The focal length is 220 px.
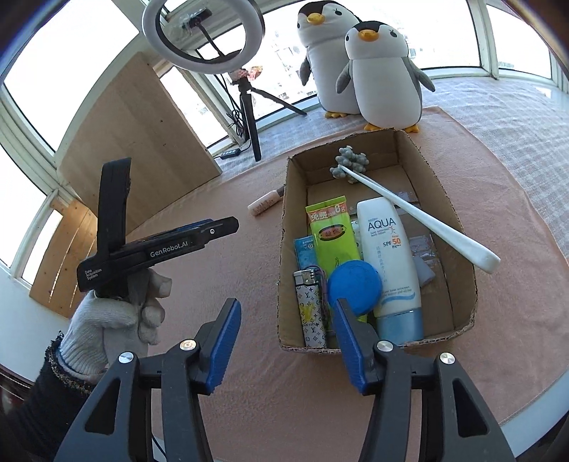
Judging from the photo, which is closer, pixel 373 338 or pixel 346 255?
pixel 373 338

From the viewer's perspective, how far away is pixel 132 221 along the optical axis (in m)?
0.623

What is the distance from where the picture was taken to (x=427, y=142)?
11.18 inches

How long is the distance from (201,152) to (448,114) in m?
0.564

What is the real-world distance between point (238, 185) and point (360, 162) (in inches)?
10.49

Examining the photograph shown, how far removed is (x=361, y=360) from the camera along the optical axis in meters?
0.069

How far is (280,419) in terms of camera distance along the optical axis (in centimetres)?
18.4

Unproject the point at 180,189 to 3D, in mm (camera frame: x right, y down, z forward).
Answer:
(-290, -158, 545)

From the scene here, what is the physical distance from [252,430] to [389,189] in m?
0.351

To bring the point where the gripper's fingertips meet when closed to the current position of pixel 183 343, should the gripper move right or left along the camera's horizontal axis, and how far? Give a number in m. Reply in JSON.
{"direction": "left", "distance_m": 0.041}

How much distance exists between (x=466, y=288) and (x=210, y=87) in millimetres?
624

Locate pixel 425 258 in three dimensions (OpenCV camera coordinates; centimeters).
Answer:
(15.1, 1.3, 20.2)

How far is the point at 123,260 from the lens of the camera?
0.142m

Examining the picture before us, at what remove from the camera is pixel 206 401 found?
0.227m

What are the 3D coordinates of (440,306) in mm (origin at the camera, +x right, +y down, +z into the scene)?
(151, 59, 171)

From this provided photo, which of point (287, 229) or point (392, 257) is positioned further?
point (287, 229)

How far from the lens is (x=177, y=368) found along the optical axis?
0.061 metres

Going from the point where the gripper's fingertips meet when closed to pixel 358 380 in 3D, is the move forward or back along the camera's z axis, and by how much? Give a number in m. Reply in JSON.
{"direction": "back", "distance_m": 0.063}

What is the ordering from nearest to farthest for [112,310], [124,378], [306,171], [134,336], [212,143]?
[124,378]
[112,310]
[134,336]
[306,171]
[212,143]

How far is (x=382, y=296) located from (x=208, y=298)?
253 mm

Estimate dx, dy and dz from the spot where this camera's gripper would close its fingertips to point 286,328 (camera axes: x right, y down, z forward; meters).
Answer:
(-0.001, 0.036, 0.056)

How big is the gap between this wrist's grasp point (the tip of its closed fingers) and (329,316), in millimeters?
88

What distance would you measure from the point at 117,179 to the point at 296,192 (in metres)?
0.216

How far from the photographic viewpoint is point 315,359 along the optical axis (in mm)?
208

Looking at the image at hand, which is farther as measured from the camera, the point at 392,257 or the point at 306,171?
the point at 306,171

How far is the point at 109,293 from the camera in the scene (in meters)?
0.154

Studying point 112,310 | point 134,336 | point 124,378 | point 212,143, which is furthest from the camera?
point 212,143
